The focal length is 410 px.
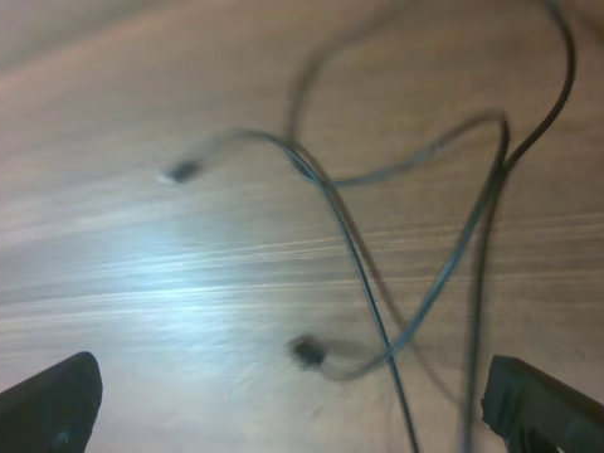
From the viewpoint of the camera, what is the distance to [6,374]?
34.2 cm

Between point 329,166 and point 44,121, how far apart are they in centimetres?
28.1

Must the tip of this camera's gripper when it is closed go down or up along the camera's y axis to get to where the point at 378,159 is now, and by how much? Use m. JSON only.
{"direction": "up", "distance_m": 0.076}

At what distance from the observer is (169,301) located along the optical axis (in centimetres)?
29.2

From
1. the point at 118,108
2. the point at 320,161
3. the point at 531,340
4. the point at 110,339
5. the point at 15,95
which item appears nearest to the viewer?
the point at 531,340

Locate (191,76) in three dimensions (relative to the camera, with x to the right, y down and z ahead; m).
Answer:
(-0.085, -0.116, 0.314)

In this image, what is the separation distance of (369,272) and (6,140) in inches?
14.53

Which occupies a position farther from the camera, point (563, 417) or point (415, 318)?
point (415, 318)

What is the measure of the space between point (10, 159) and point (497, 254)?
0.420 m

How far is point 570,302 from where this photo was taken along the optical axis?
20.5 centimetres

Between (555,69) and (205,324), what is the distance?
0.858 ft

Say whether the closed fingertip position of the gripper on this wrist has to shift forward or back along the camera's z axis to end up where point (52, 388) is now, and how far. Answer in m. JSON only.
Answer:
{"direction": "back", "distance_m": 0.019}

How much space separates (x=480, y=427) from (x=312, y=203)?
156mm

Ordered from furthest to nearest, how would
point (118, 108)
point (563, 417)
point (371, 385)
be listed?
1. point (118, 108)
2. point (371, 385)
3. point (563, 417)

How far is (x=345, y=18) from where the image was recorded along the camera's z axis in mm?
273

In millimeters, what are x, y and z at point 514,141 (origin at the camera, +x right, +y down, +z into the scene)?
(117, -47, 225)

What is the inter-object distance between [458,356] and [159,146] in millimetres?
255

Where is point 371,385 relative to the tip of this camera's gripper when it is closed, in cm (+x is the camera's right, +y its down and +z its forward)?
(4.1, 5.7, 13.9)

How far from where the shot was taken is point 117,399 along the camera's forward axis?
0.297 meters

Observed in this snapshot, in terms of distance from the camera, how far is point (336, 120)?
0.265 meters

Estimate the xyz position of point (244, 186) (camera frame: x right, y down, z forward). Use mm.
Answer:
(-40, -28, 283)

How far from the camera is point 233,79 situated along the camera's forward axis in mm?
299

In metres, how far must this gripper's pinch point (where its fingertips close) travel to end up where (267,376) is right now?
0.175

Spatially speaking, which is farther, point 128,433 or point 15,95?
point 15,95

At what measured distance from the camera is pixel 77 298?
12.77 inches

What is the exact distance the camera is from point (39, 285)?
342 mm

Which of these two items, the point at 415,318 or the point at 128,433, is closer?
the point at 415,318
